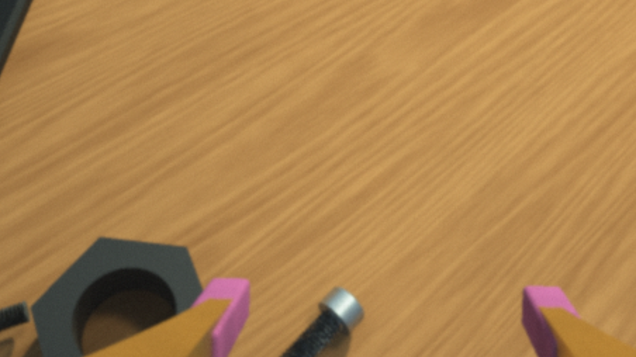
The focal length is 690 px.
Along the approach vector, what's the offset from the TCP to the nut? Answer in metres. Reply in plain English. Around 0.017m to go.
Tool tip moves 0.05m along its heading. Still short of the bolt at (314, 339) afterwards? Return a boolean. false
Along the approach direction, how far is the point at (296, 273) past the fingertips? Answer in metres. Reply in plain English. Around 0.044m to go.
In which lateral direction, left or right, does the nut sit relative to the gripper? Reply in plain English. Left, that's it.
